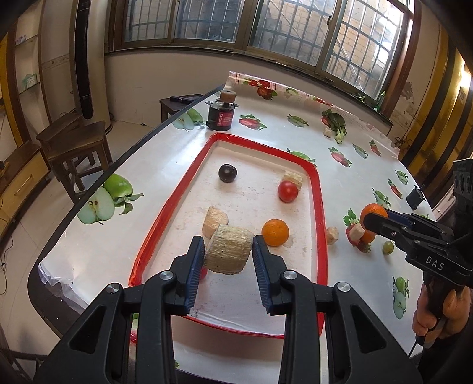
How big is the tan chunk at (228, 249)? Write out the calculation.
Physical size ≈ 2.7 cm
Edge pixels: (208, 244), (248, 255)
Apparent size = sqrt((248 - 208)^2 + (255 - 244)^2) = 41 px
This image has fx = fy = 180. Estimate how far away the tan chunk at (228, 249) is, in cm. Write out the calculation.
Distance from the camera = focal length * physical size / apparent size = 180 * 2.7 / 41 = 11.9 cm
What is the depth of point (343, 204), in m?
0.309
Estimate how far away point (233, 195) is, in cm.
27.0
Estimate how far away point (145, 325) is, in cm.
4.6
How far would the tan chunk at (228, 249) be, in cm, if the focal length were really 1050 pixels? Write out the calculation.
Distance from the camera = focal length * physical size / apparent size = 1050 * 2.7 / 41 = 69.1 cm
